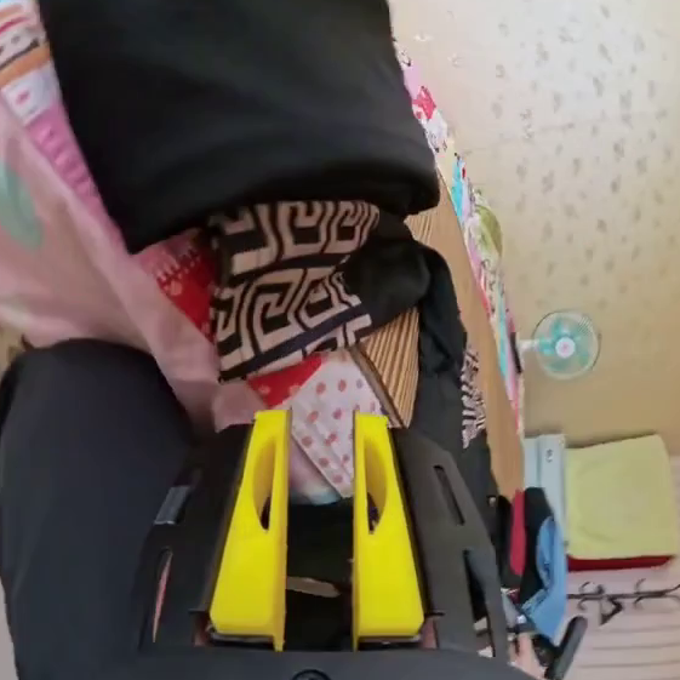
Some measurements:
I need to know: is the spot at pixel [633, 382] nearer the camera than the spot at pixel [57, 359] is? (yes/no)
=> No.
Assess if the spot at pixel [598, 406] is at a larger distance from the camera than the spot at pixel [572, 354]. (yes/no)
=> Yes.
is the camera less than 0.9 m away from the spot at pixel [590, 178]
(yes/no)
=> No.
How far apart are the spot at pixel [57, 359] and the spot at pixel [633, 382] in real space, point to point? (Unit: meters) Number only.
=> 3.4
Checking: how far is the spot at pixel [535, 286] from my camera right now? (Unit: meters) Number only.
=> 2.1
